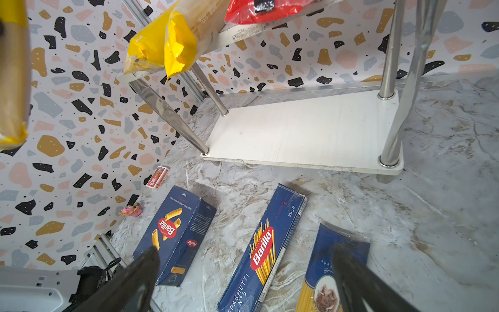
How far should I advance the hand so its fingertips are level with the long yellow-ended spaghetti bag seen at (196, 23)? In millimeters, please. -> It's 156 mm.
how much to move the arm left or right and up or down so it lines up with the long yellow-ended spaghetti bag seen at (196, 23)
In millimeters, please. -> About 53 mm left and 121 mm up.
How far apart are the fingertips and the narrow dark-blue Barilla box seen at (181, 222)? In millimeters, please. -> Around 397 mm, I'd say.
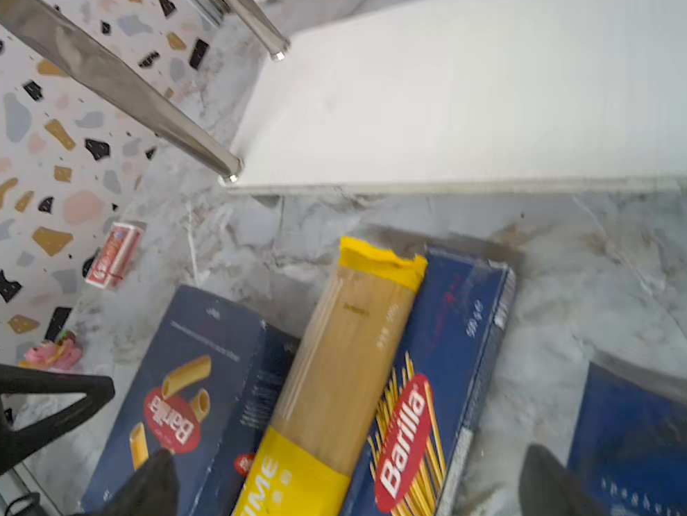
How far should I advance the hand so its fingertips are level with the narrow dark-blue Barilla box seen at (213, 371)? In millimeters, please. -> It's 226 mm.
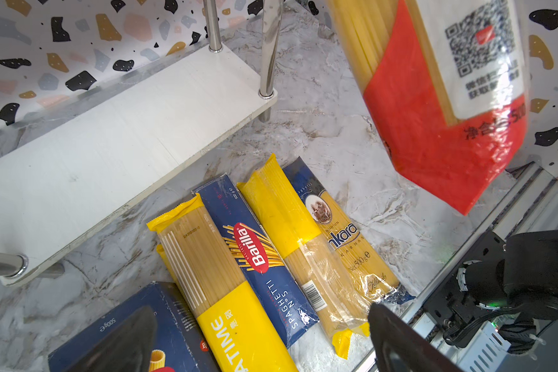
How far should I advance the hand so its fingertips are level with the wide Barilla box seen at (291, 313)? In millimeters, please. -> It's 139 mm.
